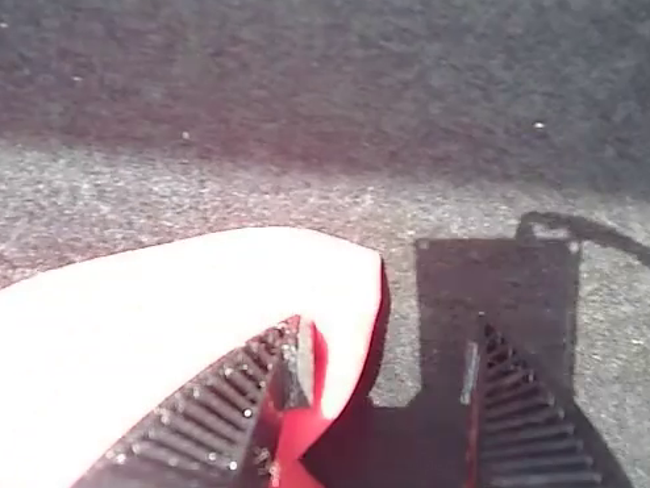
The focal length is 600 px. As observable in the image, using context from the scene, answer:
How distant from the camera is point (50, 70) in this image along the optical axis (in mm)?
137

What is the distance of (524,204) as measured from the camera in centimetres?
13.6

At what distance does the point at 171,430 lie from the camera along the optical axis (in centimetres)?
9.6

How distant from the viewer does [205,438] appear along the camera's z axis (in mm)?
97

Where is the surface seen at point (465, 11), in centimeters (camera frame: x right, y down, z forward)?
(2.9, -4.8, 12.2)

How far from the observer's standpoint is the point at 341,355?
133mm

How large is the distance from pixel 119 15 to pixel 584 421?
0.121 metres

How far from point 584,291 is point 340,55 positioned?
79 mm

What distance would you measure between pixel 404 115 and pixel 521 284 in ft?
0.163

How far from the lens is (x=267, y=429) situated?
0.110m

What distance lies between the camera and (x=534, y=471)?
86mm

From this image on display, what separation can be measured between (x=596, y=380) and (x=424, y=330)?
0.148 feet

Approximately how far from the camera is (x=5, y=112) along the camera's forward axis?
5.61 inches

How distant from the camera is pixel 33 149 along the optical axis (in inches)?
5.72

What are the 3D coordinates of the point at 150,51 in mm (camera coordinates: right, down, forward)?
(-39, -43, 133)

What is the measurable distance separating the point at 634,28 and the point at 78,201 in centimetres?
13.1

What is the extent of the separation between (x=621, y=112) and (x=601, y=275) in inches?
1.49

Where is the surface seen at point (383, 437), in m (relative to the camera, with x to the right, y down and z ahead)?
(0.016, 0.053, 0.165)
